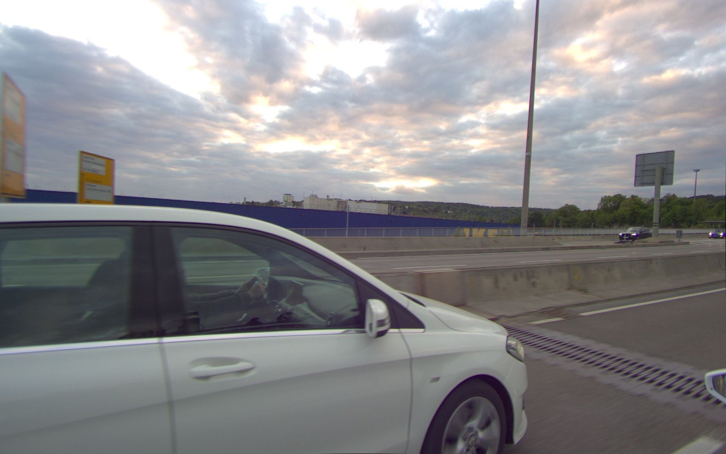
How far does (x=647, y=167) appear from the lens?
35.3 metres

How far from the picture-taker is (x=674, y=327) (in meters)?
5.94

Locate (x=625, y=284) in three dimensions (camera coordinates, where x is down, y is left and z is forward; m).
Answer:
(1.40, -6.85, 9.82)

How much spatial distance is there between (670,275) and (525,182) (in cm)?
3743

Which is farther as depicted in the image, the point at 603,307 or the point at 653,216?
the point at 653,216

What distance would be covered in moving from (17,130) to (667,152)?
4505 centimetres

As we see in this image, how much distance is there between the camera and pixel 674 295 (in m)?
9.05

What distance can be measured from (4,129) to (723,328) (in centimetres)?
1786

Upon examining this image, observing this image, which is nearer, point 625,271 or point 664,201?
point 625,271

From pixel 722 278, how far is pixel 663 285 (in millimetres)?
4149

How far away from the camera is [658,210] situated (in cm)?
3421

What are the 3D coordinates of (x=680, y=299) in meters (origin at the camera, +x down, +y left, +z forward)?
(1.54, -7.22, 8.55)

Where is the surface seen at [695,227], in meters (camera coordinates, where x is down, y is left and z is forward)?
(-0.33, -64.26, 72.66)

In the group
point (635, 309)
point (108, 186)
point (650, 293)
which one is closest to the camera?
point (635, 309)

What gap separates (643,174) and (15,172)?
4482cm

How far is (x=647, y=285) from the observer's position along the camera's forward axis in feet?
32.3

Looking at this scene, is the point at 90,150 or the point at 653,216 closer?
the point at 90,150

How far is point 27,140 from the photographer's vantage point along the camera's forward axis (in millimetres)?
13522

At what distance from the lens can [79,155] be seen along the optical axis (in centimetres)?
2176

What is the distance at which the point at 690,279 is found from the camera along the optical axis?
11258mm

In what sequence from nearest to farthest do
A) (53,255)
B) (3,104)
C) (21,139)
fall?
(53,255) → (3,104) → (21,139)

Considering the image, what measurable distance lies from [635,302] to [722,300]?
2.38 meters

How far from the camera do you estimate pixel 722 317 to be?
680 centimetres
